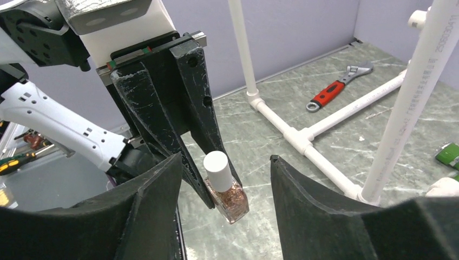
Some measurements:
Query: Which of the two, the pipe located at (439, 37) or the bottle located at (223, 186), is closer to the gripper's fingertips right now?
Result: bottle
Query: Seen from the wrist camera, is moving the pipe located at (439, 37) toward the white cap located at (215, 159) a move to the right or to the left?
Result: left
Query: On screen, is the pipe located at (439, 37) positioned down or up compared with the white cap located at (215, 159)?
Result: up
